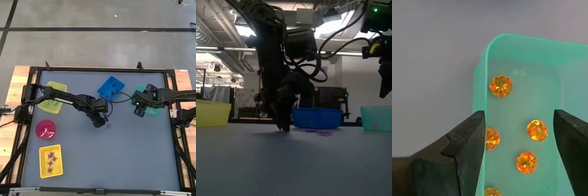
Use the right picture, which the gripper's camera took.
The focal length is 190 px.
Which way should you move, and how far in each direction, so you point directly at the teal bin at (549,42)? 2.9 cm to the right; 3.8 cm up
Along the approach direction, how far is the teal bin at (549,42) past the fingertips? 6.3 cm
